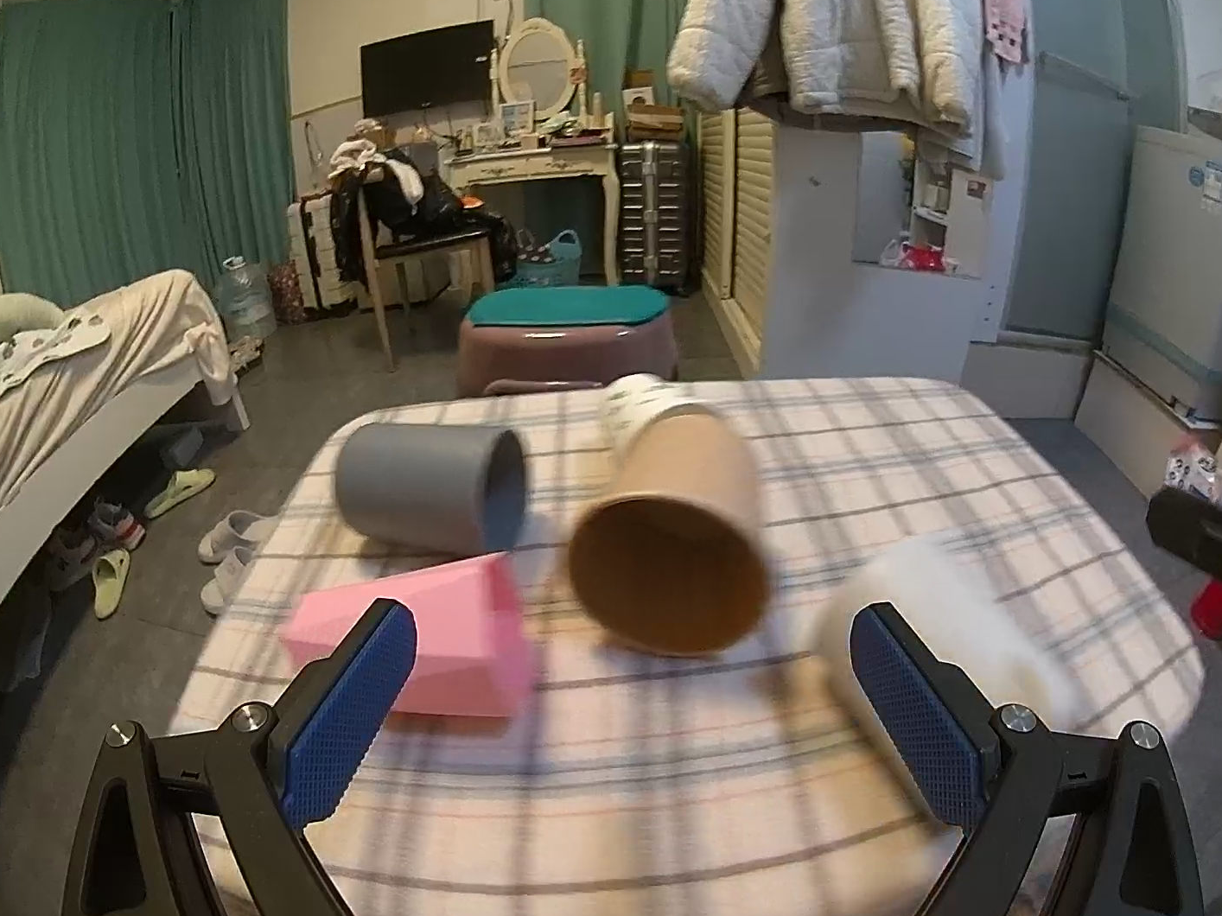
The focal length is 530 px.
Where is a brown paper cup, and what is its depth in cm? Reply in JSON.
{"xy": [668, 566], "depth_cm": 26.2}
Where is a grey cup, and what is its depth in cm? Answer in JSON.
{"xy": [437, 488], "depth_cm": 24.7}
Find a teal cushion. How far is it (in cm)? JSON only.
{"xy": [630, 305], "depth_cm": 77.5}
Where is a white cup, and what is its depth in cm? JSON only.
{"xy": [639, 398], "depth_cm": 30.3}
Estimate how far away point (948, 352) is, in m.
1.25
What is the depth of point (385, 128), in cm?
212.6
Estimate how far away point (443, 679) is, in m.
0.17
